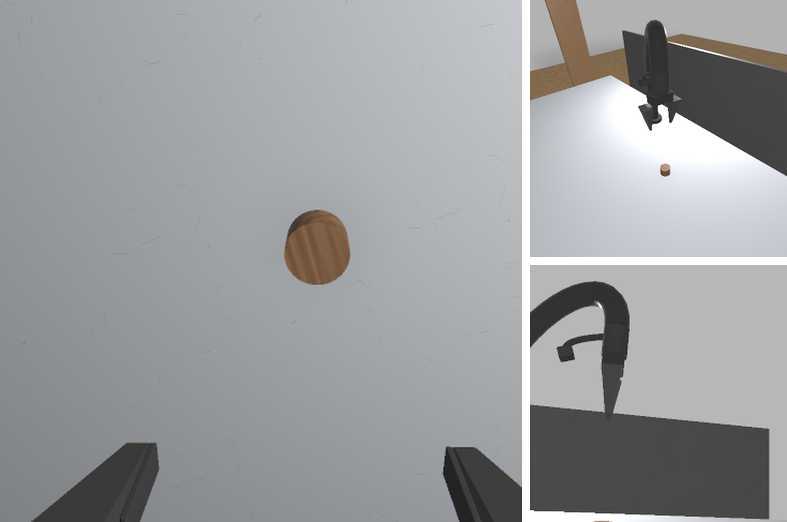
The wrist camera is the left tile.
After going 40 centimetres forward, am I still short of the cylinder?
=> no
left/right distance from the fingertips to the cylinder
=> right by 0.9 centimetres
